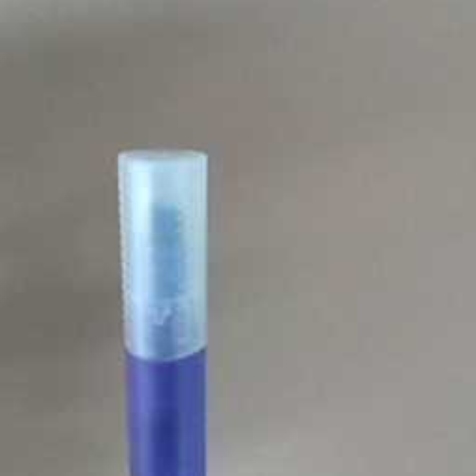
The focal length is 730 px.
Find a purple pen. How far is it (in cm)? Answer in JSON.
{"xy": [163, 184], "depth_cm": 12.9}
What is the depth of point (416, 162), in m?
0.366
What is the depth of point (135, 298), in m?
0.135
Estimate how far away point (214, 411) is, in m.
0.411
